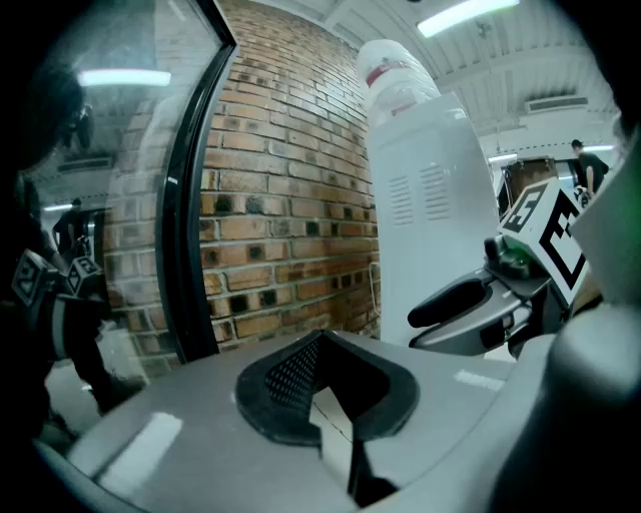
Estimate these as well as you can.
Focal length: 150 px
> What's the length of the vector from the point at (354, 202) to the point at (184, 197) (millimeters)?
About 516 millimeters.
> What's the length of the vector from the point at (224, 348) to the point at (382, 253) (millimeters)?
About 462 millimeters.
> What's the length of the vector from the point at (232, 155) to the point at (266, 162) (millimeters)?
About 91 millimeters.
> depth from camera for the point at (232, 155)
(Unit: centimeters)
About 30.9 centimeters.
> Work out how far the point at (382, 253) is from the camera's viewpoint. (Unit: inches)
About 14.8 inches.
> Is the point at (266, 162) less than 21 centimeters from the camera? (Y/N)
N.
